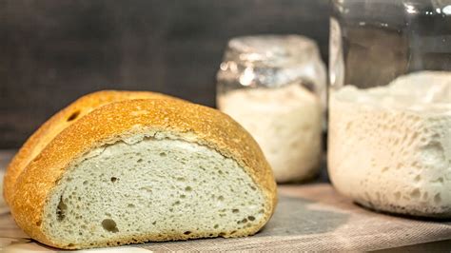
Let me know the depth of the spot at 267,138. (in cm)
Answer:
~105.1 cm
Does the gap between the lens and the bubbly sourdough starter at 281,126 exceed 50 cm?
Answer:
yes
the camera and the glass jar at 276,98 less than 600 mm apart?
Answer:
no
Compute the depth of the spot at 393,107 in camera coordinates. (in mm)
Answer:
~928 mm
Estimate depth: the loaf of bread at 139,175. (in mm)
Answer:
~859 mm
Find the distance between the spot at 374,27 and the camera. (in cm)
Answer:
~96.9 cm
